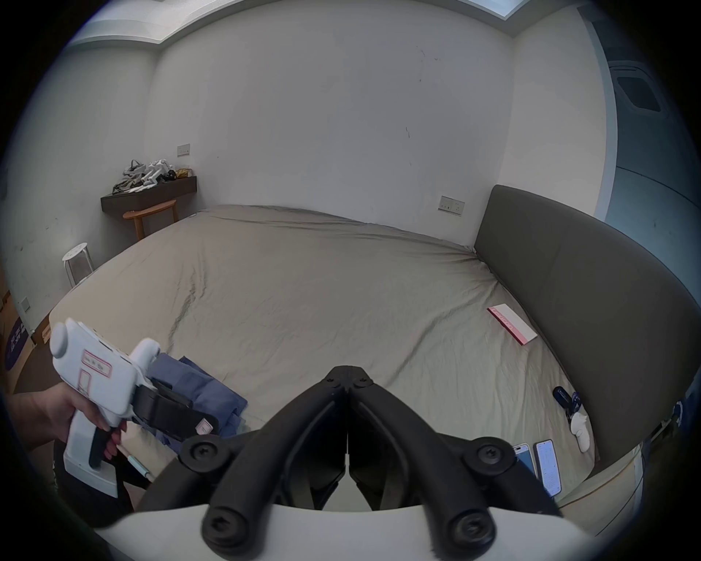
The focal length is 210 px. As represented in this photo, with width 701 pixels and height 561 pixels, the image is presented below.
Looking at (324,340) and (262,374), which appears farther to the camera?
(324,340)

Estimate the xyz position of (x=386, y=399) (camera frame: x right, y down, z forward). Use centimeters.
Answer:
(1.5, 4.8, 7.5)

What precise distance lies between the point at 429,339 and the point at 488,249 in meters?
0.931

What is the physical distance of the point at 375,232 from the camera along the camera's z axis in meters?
1.217

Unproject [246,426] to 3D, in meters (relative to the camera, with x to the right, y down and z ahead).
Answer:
(-0.182, 0.254, 0.274)

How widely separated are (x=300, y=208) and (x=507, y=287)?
1.378m

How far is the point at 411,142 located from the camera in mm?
1069

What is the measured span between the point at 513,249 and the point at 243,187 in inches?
71.05

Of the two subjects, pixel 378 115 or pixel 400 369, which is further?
pixel 378 115

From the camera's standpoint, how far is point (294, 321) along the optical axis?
20.35 inches

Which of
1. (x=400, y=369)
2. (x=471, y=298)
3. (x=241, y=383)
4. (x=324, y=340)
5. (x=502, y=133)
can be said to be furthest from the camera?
(x=502, y=133)

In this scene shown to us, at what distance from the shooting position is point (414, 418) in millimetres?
62

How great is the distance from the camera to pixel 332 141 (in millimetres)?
1123

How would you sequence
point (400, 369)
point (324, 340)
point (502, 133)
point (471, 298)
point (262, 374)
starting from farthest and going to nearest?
point (502, 133) → point (471, 298) → point (324, 340) → point (400, 369) → point (262, 374)

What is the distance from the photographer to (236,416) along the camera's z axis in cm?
26.7

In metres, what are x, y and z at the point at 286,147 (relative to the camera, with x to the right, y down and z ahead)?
(-0.432, -0.896, 1.159)

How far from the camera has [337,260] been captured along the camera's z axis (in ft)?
2.756

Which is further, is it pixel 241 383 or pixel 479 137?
pixel 479 137

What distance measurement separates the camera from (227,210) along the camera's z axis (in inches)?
49.24

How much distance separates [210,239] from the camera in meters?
0.845

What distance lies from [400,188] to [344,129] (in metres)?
0.523

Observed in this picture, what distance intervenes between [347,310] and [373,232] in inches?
29.09

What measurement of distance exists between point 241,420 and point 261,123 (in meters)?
1.607
